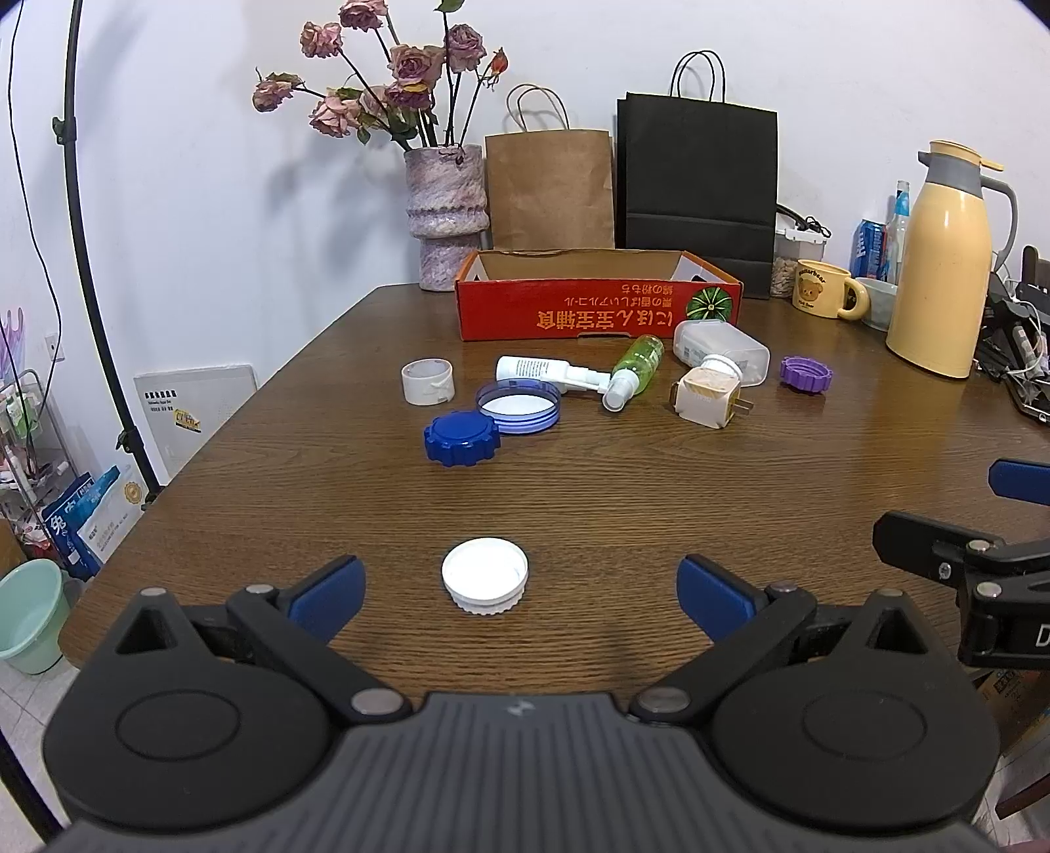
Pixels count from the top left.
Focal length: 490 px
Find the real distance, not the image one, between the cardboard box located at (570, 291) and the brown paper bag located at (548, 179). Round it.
Roughly 0.33 m.

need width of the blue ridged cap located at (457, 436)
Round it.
Roughly 0.05 m.

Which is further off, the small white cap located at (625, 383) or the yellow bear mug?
The yellow bear mug.

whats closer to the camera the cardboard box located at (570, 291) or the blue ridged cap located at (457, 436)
The blue ridged cap.

